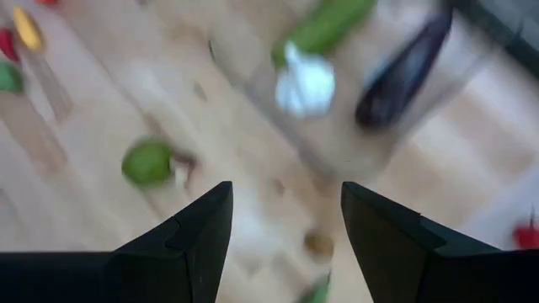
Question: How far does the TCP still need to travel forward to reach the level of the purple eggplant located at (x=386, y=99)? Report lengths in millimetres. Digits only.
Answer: 164

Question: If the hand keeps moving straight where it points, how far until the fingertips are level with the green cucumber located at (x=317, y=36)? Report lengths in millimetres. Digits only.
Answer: 199

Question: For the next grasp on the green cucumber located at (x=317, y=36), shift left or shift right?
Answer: right

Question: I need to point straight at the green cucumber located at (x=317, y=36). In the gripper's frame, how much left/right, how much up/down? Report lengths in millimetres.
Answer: 38 right; 67 up

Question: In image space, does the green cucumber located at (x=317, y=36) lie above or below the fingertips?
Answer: above

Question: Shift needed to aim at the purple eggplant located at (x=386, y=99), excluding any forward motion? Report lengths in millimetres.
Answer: 101 right; 10 up

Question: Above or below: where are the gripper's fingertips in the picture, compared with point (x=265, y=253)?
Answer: above

